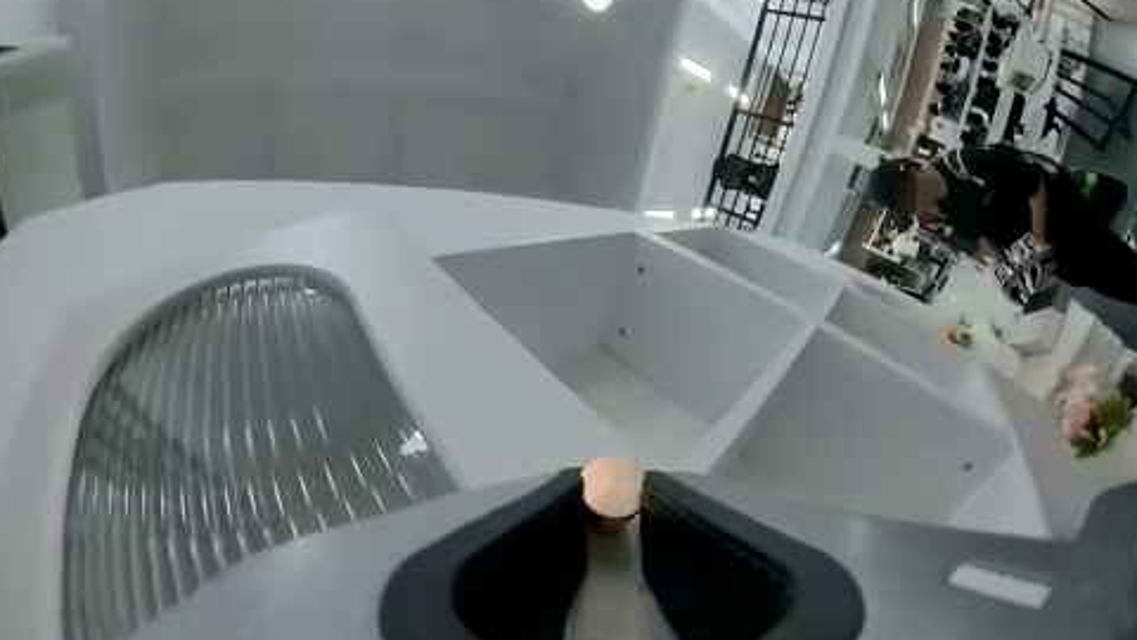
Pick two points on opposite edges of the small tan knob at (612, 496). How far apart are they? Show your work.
Actual span ≈ 1.6 cm
Opposite edges: (612, 458), (612, 520)
Span in the image = 520 - 458 = 62 px
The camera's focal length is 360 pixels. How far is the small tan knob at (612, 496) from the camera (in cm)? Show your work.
Depth = focal length × actual span / span in the image = 360 × 1.6 / 62 = 9.3 cm
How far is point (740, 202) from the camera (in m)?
4.864
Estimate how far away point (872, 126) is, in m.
4.324
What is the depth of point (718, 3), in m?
4.765
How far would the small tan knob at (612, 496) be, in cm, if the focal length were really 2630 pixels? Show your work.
Depth = focal length × actual span / span in the image = 2630 × 1.6 / 62 = 67.9 cm
